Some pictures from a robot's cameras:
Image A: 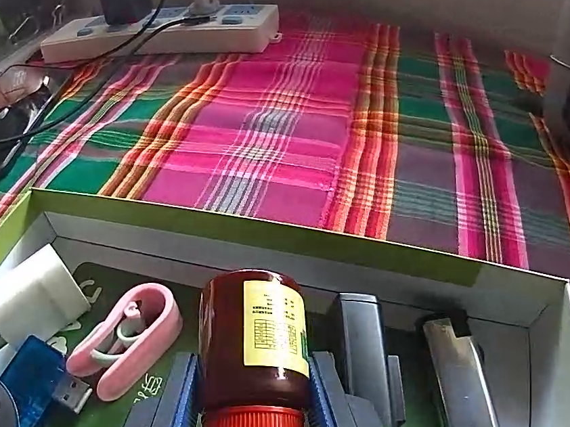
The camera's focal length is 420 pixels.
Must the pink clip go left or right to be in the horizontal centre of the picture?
Right.

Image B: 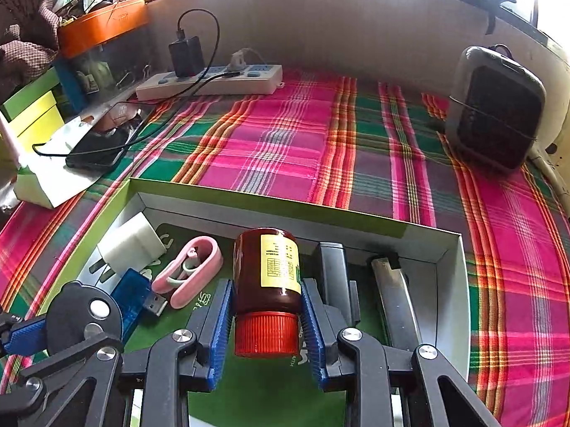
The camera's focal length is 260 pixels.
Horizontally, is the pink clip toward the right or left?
Left.

